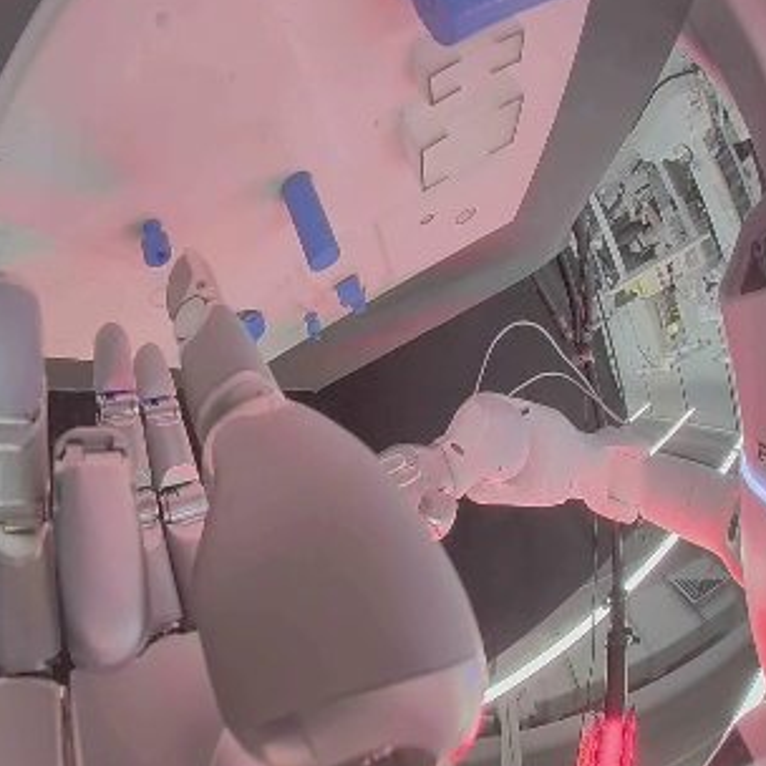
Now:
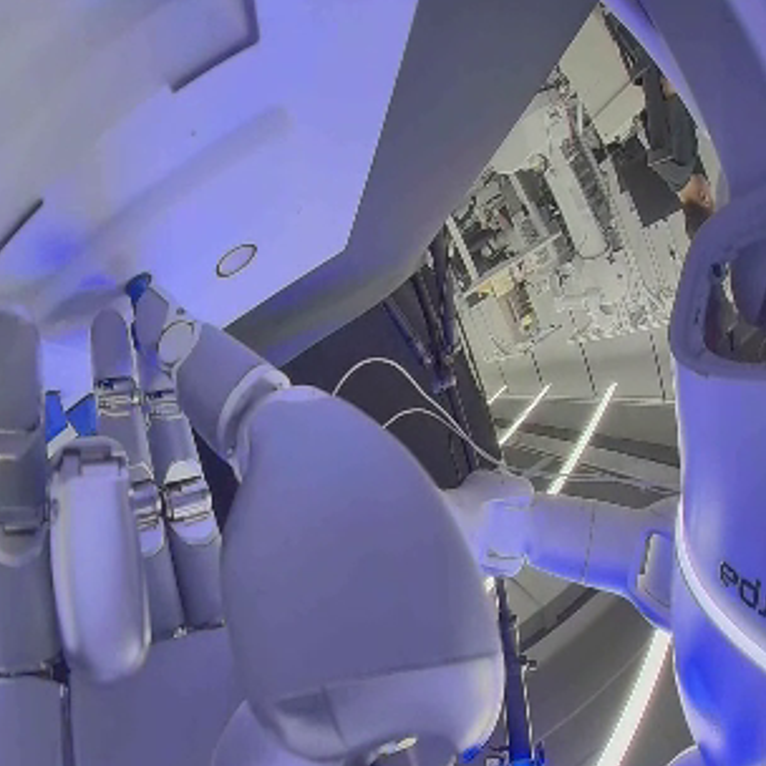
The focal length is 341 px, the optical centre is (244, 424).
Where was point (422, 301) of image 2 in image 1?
[566, 281]
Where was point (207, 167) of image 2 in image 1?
[471, 171]
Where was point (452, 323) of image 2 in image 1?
[592, 303]
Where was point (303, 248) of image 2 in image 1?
[492, 216]
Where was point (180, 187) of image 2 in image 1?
[460, 177]
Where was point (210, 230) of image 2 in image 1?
[460, 198]
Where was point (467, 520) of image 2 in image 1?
[593, 453]
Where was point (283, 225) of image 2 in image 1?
[487, 201]
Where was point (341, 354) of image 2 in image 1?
[495, 318]
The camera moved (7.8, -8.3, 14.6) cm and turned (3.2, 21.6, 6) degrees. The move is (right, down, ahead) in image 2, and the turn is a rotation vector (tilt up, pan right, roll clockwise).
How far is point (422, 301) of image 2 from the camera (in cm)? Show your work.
Same point in image 1: (566, 281)
Lens distortion: too large to triangulate
Depth ≈ 65.9 cm
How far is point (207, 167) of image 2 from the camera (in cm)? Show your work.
Same point in image 1: (471, 171)
Lens distortion: too large to triangulate
Depth ≈ 9.5 cm
